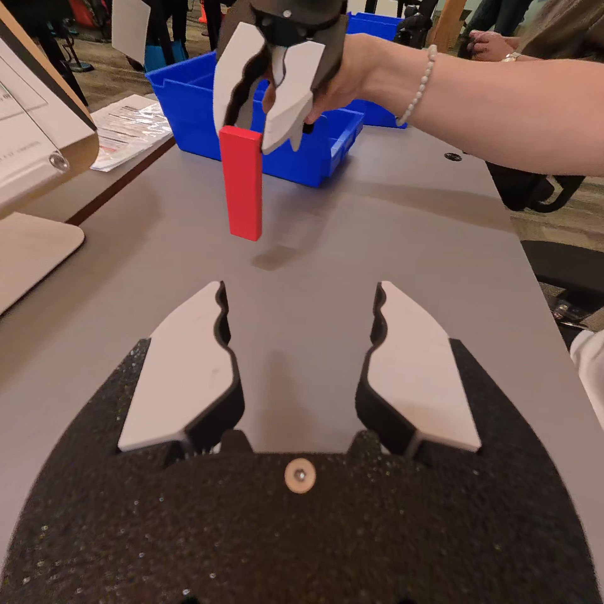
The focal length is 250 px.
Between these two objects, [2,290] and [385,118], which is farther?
[385,118]

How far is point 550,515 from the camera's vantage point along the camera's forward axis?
4.7 cm

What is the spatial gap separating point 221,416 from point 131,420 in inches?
0.84

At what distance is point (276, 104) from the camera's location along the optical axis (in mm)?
188

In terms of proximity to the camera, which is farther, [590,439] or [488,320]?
[488,320]

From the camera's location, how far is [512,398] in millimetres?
230

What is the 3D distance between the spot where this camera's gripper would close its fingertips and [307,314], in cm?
12.7

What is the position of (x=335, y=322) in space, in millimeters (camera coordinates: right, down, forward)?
(35, 22, 264)

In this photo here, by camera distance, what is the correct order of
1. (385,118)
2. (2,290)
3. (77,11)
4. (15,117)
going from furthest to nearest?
(77,11)
(385,118)
(2,290)
(15,117)

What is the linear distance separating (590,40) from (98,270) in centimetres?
121.6

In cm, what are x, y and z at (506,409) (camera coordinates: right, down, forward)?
(5.2, 2.8, 6.5)

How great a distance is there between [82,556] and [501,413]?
8.9 centimetres

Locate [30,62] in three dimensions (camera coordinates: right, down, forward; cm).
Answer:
(-23.1, -20.4, 21.6)

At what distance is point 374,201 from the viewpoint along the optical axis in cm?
40.0

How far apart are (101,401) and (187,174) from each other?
43.3 centimetres

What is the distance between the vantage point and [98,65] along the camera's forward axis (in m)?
2.849

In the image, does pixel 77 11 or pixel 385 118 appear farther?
pixel 77 11

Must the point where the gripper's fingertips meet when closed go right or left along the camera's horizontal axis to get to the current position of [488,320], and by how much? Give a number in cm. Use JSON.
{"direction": "right", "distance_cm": 20.5}

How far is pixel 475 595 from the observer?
36 millimetres

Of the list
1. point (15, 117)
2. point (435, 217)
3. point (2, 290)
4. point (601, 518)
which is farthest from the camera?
point (435, 217)

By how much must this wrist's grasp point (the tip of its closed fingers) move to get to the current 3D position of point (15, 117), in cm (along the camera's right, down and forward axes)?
(-22.8, -13.7, 5.9)

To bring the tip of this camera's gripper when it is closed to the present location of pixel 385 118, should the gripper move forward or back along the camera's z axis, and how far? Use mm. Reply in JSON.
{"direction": "forward", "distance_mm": 419}

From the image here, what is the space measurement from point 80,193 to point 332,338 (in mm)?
409

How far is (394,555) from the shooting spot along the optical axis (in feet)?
0.131

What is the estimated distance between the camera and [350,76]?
251mm

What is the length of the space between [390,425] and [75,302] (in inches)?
12.53

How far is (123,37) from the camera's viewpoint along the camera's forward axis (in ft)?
7.608
